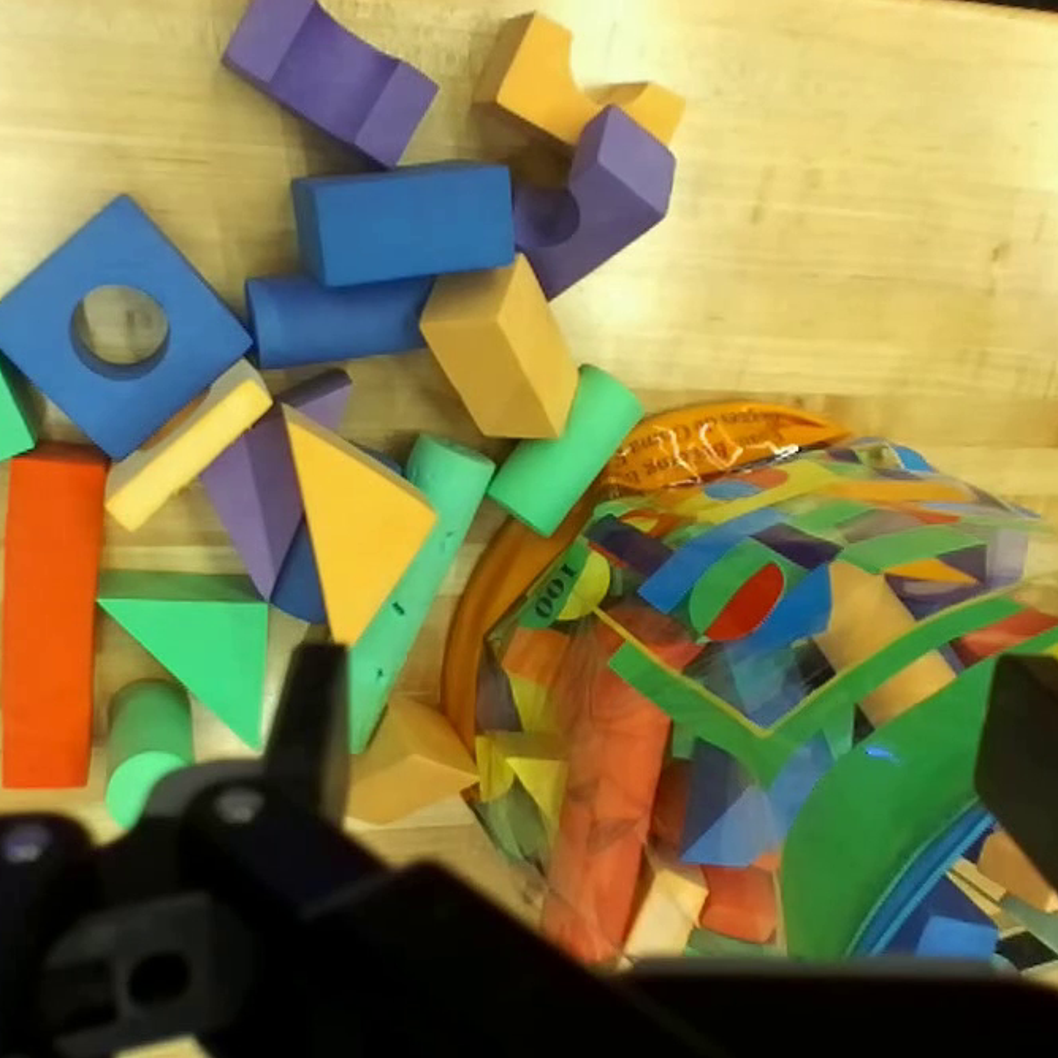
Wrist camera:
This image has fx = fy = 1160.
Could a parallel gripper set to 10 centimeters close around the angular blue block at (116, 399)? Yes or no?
Yes.
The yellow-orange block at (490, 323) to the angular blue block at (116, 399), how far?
Approx. 15.2 centimeters.
